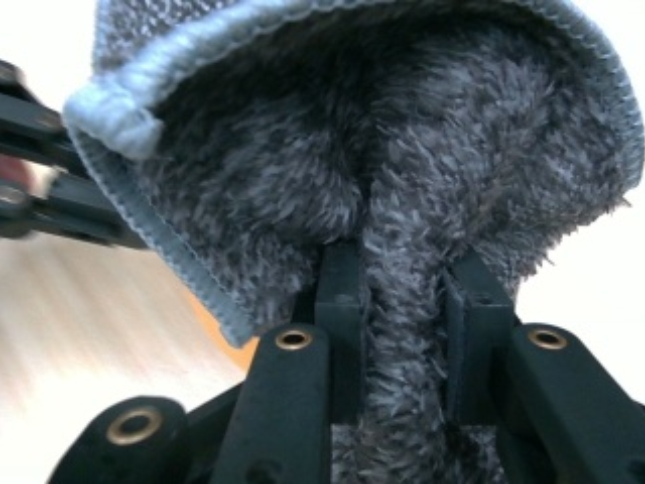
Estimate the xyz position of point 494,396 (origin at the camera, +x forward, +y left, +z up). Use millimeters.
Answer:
(74, -30, -27)

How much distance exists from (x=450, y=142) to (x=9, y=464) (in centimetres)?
23.0

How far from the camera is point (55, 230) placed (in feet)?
0.49

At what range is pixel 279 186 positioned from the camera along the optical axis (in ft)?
0.28

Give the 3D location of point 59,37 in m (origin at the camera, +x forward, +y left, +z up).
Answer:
(0.316, 0.181, 0.141)

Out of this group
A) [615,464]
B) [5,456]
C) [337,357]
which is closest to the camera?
[615,464]

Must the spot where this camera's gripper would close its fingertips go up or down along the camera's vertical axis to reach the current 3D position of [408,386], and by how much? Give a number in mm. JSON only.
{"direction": "down", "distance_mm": 21}

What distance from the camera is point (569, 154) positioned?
0.276 feet

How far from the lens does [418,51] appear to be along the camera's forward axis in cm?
8.3

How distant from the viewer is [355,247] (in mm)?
94

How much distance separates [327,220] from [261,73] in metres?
0.03

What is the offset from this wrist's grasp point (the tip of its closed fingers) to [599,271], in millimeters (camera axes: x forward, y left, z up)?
(95, -119, -8)

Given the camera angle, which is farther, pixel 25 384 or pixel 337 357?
pixel 25 384

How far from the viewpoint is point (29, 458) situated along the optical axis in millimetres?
201

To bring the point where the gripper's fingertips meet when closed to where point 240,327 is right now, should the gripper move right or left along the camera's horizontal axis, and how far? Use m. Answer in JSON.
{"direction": "left", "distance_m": 0.035}

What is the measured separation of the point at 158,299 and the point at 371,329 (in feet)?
0.55

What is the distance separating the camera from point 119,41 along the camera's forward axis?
0.235 feet

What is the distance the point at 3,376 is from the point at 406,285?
0.722 feet

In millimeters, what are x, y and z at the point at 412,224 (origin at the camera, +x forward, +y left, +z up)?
(85, -18, 3)

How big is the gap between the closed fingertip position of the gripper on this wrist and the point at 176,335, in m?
0.14

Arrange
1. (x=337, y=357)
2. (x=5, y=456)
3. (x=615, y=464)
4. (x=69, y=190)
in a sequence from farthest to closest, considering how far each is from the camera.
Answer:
(x=5, y=456)
(x=69, y=190)
(x=337, y=357)
(x=615, y=464)

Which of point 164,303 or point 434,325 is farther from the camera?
point 164,303

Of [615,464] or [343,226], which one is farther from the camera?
[343,226]

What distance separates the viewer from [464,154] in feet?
0.27

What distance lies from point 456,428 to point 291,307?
42 millimetres

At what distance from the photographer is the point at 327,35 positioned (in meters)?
0.08
